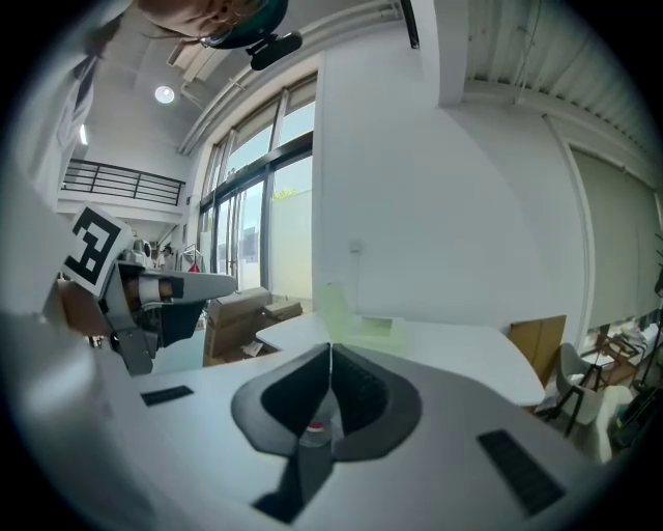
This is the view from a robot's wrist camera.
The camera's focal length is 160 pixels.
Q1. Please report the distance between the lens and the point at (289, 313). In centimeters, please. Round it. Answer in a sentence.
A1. The range from the camera to the point at (289, 313) is 115 centimeters.

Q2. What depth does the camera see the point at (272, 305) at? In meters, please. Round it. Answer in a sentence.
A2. The estimated depth of the point at (272, 305) from the camera is 1.20 meters.

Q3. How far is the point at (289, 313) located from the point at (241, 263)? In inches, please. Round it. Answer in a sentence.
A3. The distance from the point at (289, 313) to the point at (241, 263) is 63 inches.

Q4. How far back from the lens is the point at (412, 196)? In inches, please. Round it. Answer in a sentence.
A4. In this image, the depth of the point at (412, 196) is roughly 37 inches.

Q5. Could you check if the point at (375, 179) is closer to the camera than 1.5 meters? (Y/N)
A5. Y

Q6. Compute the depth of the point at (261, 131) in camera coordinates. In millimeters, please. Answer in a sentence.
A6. The point at (261, 131) lies at roughly 2218 millimeters from the camera.

